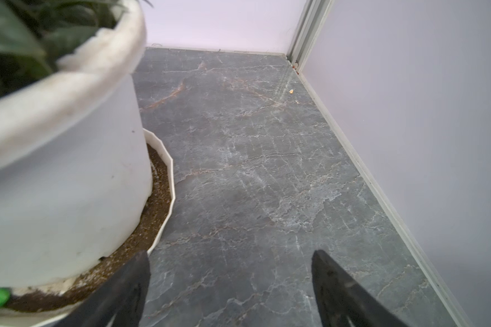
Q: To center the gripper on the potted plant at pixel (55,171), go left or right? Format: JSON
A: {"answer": "left"}
